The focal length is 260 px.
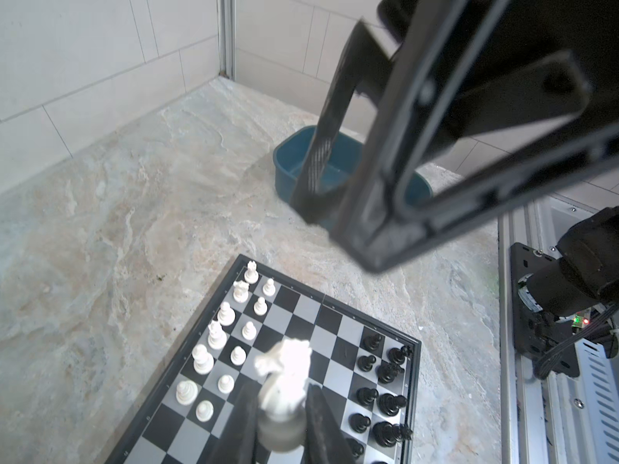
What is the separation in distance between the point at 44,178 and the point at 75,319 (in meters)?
0.260

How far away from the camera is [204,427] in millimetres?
221

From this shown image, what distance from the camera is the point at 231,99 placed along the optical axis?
634mm

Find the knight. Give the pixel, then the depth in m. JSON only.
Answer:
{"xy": [285, 373], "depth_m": 0.085}

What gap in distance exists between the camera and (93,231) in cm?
33.6

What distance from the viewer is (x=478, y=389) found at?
13.09 inches

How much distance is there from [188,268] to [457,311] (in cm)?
38.4

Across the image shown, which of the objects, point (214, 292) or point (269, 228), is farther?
point (269, 228)

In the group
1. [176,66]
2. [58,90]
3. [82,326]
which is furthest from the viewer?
[176,66]

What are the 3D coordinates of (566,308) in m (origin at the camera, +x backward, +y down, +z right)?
(-0.389, 0.097, 0.337)

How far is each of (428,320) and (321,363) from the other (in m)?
0.175

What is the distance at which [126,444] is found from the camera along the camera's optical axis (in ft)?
0.652

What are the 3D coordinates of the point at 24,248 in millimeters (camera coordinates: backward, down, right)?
(-298, 20, -382)

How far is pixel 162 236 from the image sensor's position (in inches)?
14.10

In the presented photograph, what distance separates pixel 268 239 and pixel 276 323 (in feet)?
0.451

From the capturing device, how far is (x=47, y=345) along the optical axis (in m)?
0.242

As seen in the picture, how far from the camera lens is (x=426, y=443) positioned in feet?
0.923

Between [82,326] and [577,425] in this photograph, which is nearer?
[82,326]

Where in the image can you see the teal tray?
[285, 168]
